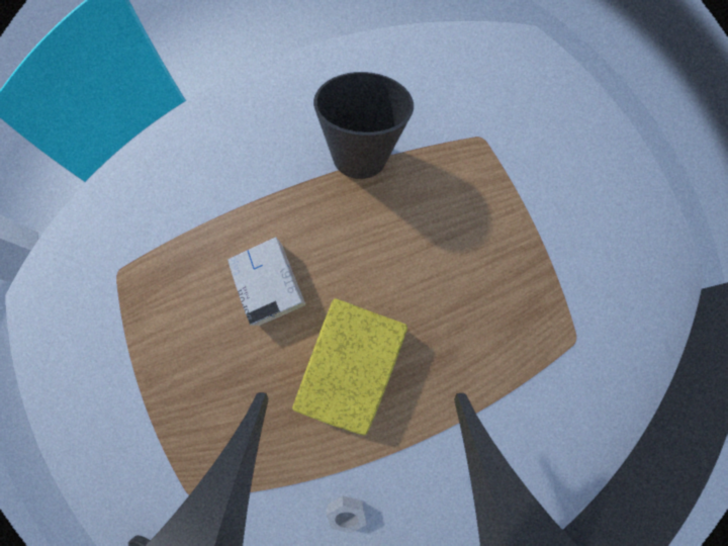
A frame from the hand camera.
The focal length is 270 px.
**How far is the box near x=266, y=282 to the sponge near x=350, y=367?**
About 10.7 cm

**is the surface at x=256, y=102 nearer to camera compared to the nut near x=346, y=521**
No

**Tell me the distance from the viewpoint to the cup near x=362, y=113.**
About 26.5 cm

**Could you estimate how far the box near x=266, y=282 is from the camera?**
About 23.6 cm

